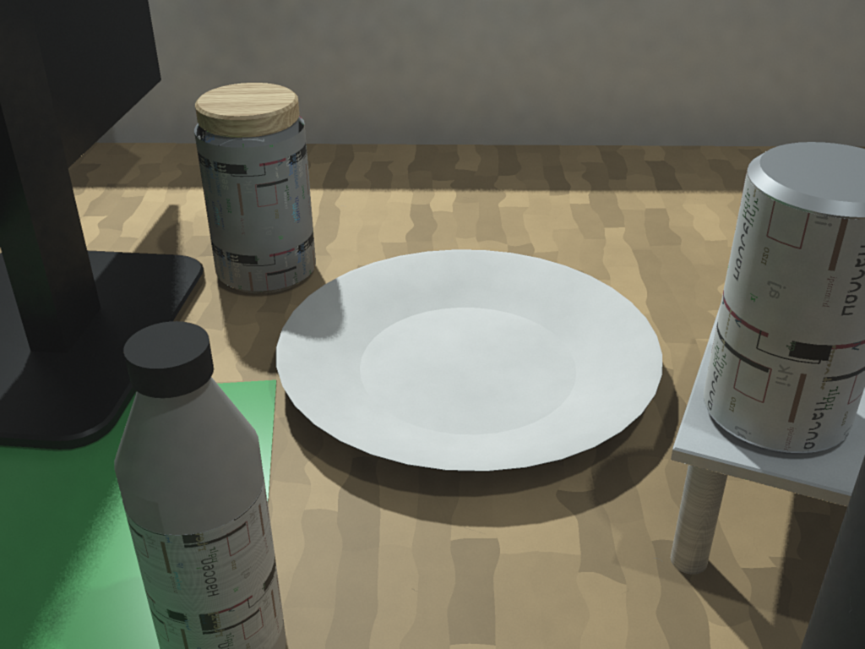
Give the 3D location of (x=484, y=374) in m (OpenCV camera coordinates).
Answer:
(0.033, 0.032, 0.597)

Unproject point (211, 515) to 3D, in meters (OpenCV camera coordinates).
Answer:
(-0.083, 0.071, 0.348)

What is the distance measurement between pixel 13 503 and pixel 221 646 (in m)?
0.187

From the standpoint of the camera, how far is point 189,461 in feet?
1.111

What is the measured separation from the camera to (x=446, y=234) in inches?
30.19

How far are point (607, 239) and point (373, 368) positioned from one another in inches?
10.14

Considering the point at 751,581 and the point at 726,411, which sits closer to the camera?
the point at 726,411

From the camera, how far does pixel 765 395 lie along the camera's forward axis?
39.5 centimetres

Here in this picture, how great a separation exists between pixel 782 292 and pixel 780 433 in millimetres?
69

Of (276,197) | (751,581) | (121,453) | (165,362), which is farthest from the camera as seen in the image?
(276,197)

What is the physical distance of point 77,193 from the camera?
2.741ft

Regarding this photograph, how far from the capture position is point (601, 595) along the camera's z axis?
453 millimetres

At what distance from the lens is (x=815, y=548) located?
0.478m

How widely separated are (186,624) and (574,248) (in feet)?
1.518

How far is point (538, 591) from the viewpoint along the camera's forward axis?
17.92 inches

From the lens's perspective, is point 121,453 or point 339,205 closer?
point 121,453

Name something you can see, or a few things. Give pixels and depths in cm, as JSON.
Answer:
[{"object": "plate", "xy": [469, 360], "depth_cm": 61.1}, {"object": "jar", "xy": [256, 186], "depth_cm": 63.6}]

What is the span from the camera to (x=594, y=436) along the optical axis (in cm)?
52.0
